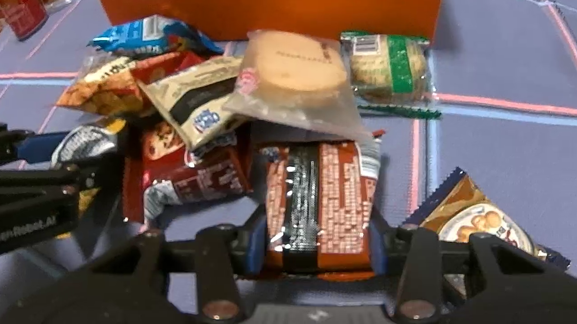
Query: Measure the width of the red-sealed packet seen at (321, 185) from the image. I need it in cm. Tell me briefly.
Result: roughly 4.1 centimetres
